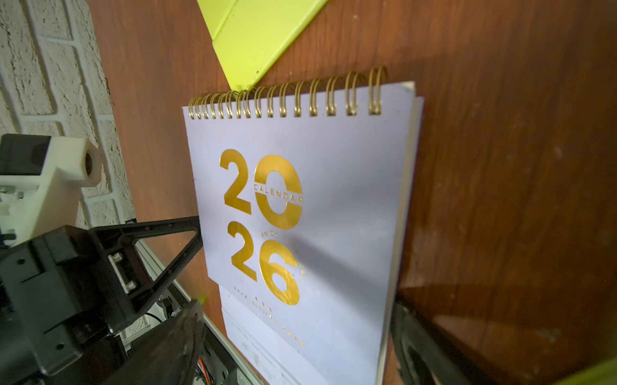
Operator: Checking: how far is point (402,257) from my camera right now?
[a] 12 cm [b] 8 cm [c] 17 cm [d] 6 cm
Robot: [b] 8 cm
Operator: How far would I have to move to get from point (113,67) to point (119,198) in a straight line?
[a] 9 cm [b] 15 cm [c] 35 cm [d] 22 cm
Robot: [c] 35 cm
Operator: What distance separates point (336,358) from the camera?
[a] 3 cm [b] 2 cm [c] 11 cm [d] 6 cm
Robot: [c] 11 cm
